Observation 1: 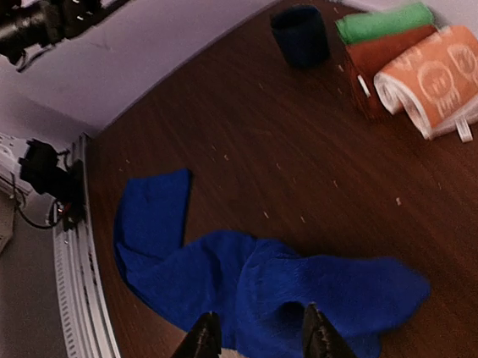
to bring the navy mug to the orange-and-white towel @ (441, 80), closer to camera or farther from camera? closer
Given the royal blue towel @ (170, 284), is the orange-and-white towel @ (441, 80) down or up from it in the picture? up
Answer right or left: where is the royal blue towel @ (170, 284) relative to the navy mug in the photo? left
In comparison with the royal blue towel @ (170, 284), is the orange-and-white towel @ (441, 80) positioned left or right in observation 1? right
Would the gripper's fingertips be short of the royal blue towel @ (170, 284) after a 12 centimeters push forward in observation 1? yes
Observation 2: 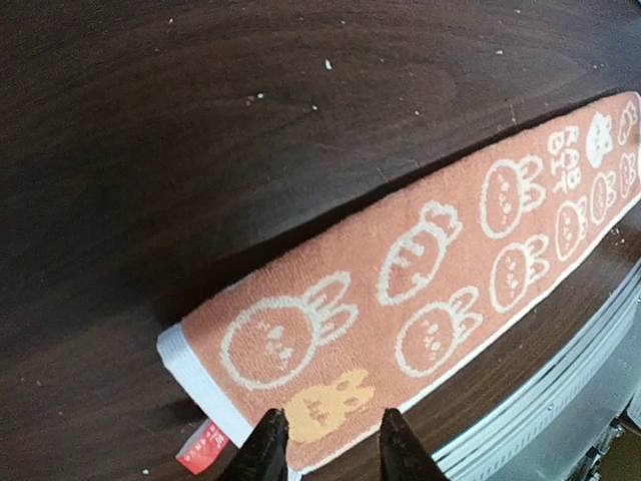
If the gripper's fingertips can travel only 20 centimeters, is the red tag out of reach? no
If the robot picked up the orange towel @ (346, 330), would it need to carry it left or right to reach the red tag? left
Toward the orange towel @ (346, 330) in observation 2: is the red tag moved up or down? up
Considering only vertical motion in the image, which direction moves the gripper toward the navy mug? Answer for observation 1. up
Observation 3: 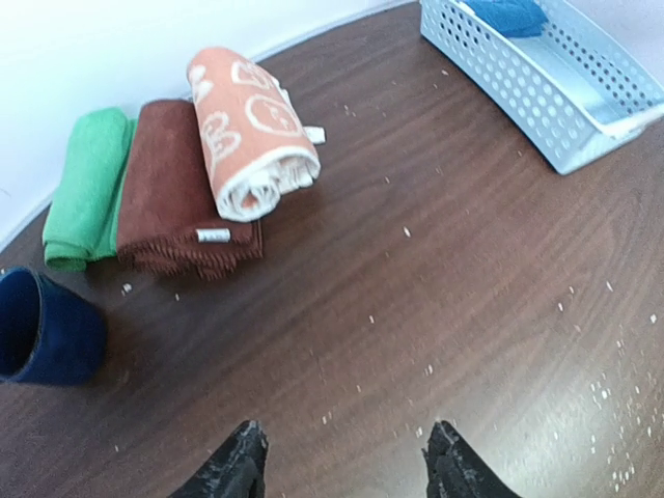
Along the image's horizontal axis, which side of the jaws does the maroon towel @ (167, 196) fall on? left
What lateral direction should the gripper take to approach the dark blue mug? left
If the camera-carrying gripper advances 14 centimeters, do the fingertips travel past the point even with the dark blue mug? yes
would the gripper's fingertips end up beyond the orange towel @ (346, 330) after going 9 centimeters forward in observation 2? yes
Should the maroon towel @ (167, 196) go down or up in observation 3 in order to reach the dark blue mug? down
